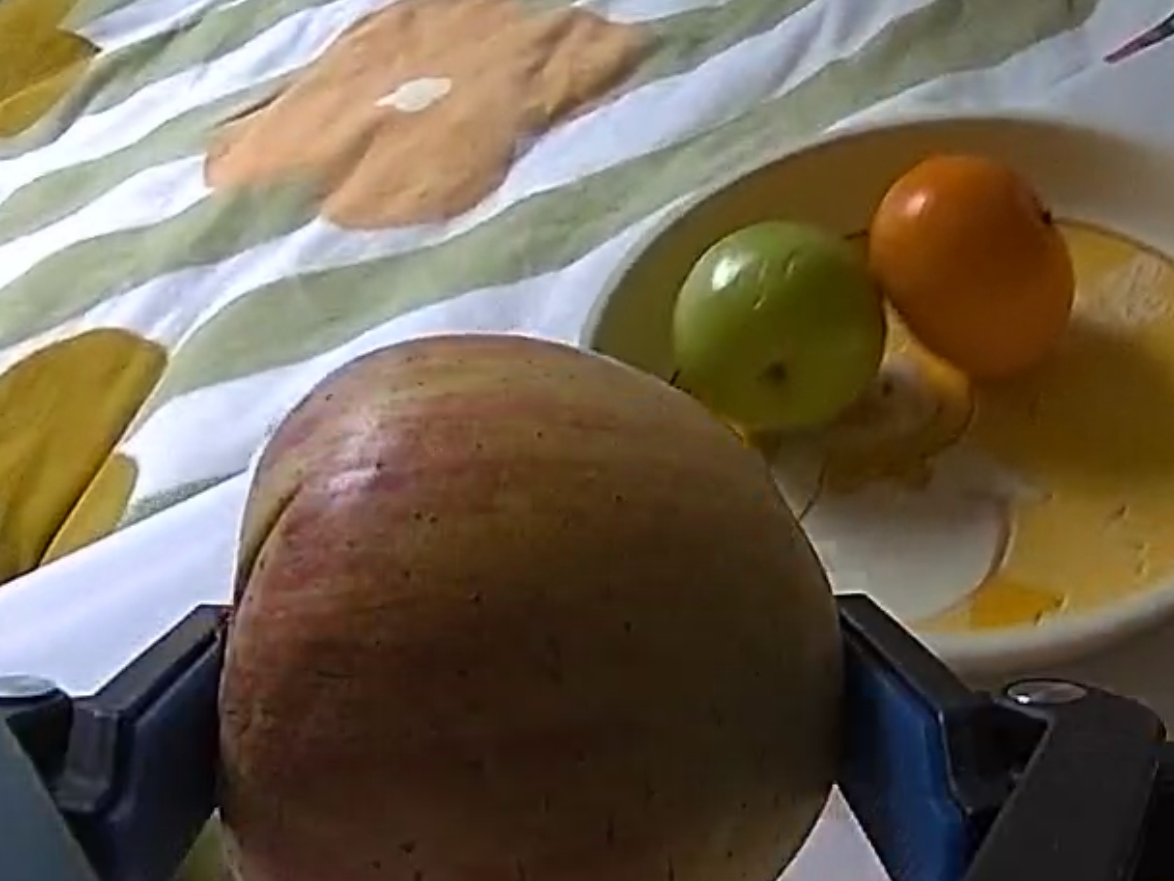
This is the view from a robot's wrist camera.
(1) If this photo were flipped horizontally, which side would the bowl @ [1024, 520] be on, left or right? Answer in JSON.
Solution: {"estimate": "left"}
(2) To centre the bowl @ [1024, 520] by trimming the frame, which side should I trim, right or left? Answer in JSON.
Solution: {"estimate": "left"}
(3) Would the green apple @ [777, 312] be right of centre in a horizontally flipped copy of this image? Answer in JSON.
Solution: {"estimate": "no"}
